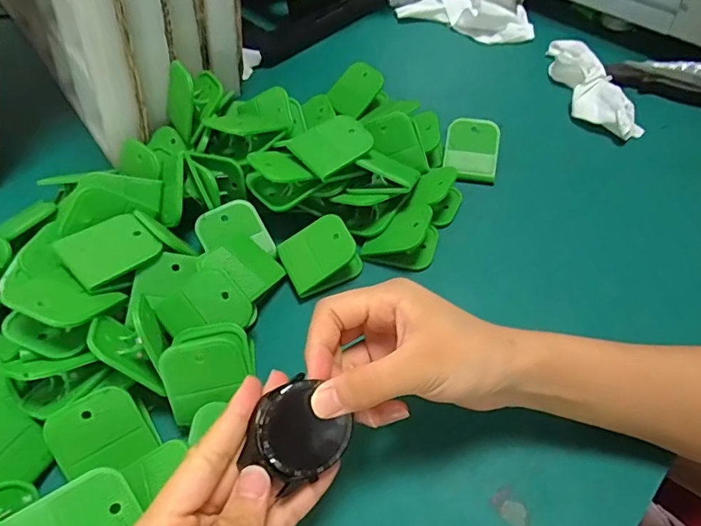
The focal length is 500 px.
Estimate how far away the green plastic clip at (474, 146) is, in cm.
44.3
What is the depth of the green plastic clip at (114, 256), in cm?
33.1
